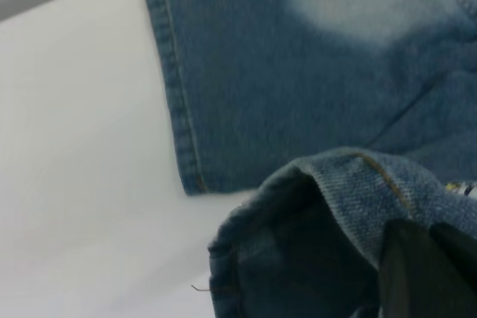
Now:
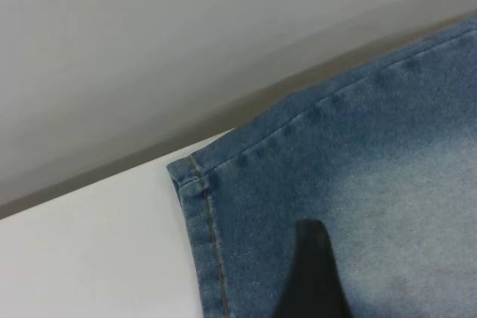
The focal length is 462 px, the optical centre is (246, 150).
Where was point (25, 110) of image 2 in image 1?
out of view
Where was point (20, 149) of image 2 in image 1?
out of view
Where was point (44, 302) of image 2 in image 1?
[16, 97]
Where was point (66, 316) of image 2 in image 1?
[34, 104]
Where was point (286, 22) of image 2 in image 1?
out of view
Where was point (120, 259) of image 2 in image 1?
[72, 65]
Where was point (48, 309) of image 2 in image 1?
[20, 101]
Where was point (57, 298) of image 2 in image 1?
[26, 94]
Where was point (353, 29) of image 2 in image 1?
out of view
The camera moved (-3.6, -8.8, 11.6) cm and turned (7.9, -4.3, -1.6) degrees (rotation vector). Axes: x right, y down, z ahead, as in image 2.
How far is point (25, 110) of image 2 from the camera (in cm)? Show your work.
Same point in image 1: out of view, so can't triangulate
Estimated depth ≈ 33.9 cm
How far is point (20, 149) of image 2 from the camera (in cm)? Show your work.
Same point in image 1: out of view, so can't triangulate
Estimated depth ≈ 36.9 cm
